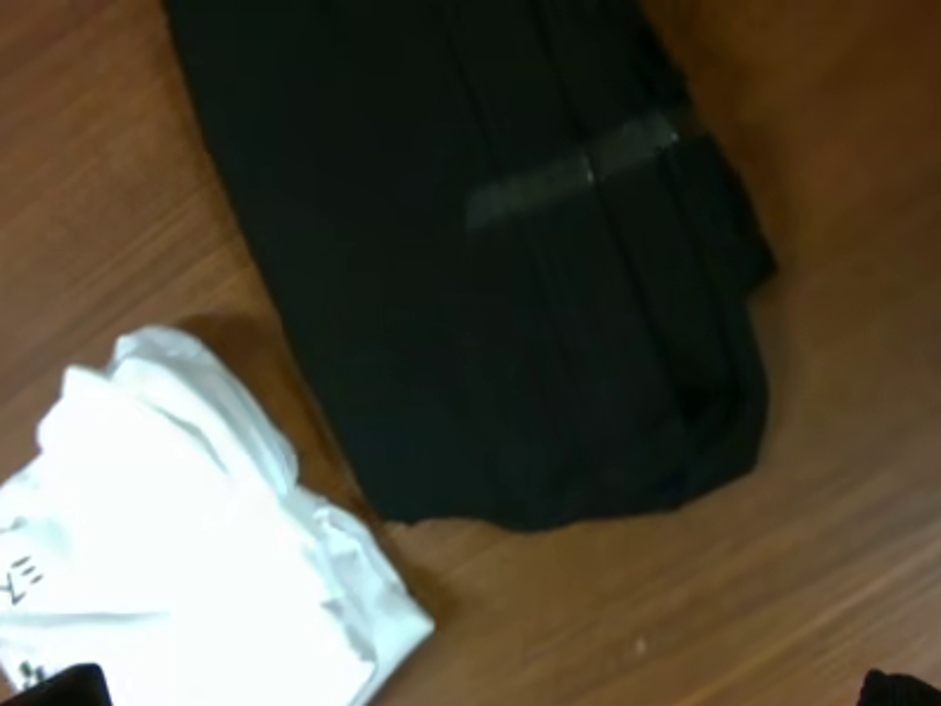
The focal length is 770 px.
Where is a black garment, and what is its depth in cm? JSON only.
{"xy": [517, 323], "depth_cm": 28.1}
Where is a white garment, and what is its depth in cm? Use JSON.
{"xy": [164, 567], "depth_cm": 30.4}
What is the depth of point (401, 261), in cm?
28.8
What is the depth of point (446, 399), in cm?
29.0
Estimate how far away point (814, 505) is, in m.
0.302
